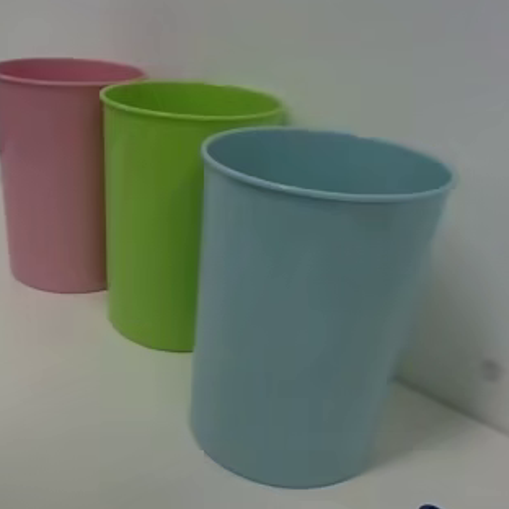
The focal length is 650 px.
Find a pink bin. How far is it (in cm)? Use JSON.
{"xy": [48, 129], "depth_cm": 61.5}
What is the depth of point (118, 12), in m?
0.706
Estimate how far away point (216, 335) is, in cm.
44.5
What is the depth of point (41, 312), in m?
0.678
